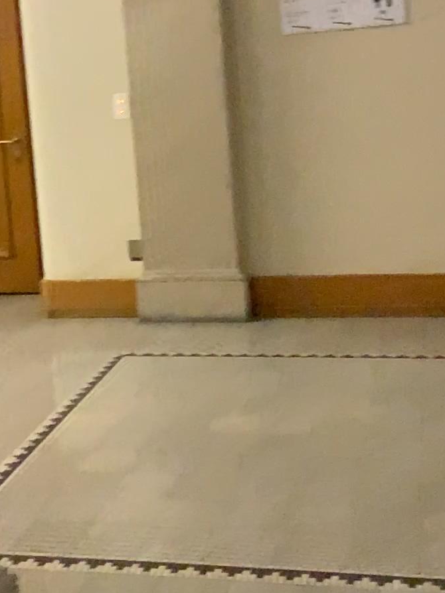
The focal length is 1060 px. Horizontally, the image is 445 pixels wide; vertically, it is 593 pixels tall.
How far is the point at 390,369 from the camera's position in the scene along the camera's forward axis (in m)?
4.73

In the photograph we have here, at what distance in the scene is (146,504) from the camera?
3.48m

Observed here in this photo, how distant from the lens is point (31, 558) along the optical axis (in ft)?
10.3

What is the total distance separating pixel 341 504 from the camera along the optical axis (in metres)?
3.43

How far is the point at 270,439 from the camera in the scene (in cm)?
399

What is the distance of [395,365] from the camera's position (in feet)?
15.7

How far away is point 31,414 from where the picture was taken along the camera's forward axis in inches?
171
